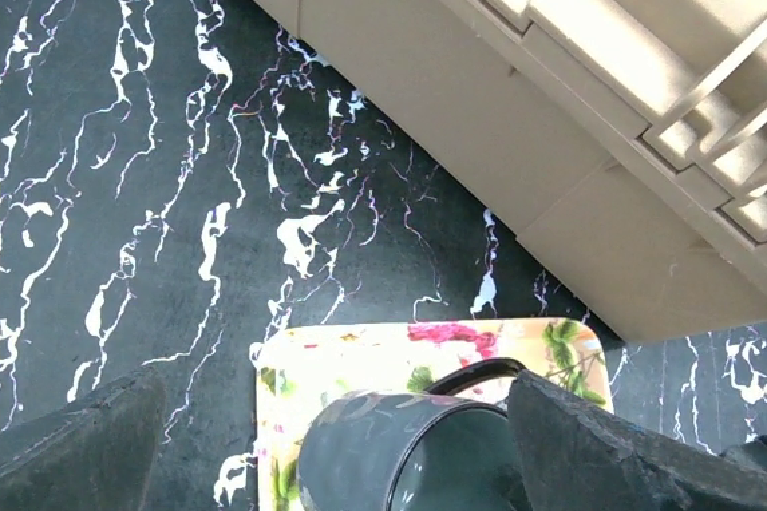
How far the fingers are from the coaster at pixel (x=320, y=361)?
Close to 0.200 m.
